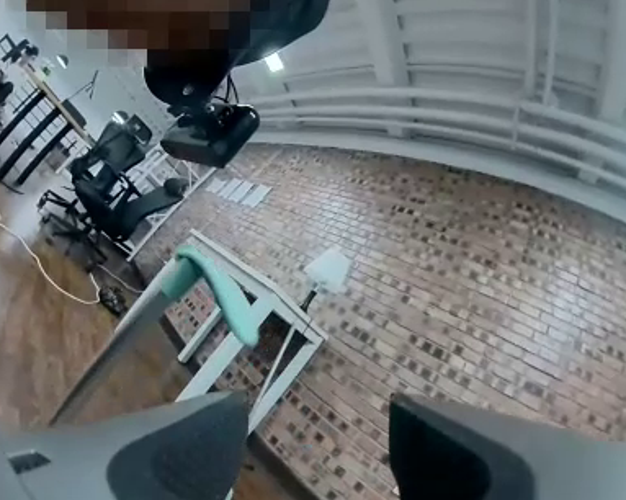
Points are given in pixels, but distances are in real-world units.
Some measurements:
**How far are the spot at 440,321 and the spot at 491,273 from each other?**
Approx. 39 centimeters

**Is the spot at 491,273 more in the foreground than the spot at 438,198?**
Yes

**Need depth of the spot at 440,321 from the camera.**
Approx. 110 centimeters

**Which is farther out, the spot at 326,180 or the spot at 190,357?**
The spot at 326,180

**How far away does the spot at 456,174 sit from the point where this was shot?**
Approx. 161 centimeters

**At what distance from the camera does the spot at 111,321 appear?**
Approx. 118 centimeters

